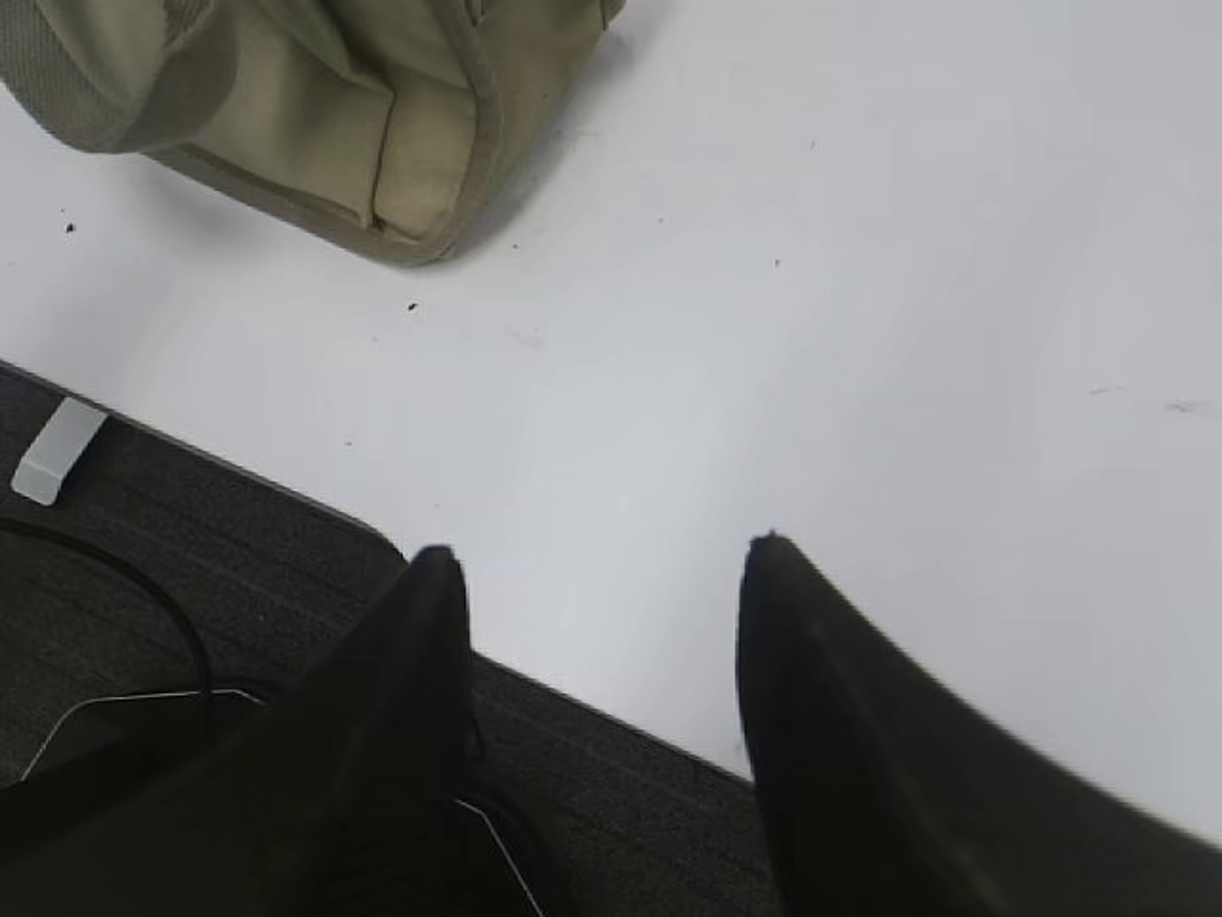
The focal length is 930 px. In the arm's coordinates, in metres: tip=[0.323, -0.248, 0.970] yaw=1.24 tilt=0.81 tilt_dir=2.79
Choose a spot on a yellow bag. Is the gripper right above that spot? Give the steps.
Yellow bag: at (289, 98)
Spot straight below the gripper: (570, 778)
Error right in the image ~ -0.105 m
Error up in the image ~ 0.214 m
Image right, in the arm's axes = (cos(yaw), sin(yaw)) = (cos(1.24), sin(1.24)) = (0.325, 0.946)
Image up, in the arm's axes = (-sin(yaw), cos(yaw)) = (-0.946, 0.325)
Move = error right * image right + error up * image up = -0.105 * (0.325, 0.946) + 0.214 * (-0.946, 0.325) = (-0.237, -0.030) m
Goal = tip + move = (0.323, -0.248) + (-0.237, -0.030) = (0.086, -0.278) m
Distance to move = sqrt((-0.237)**2 + (-0.030)**2) = 0.239 m
Lined up (within 0.02 m)? 0.239 >= 0.02, so no
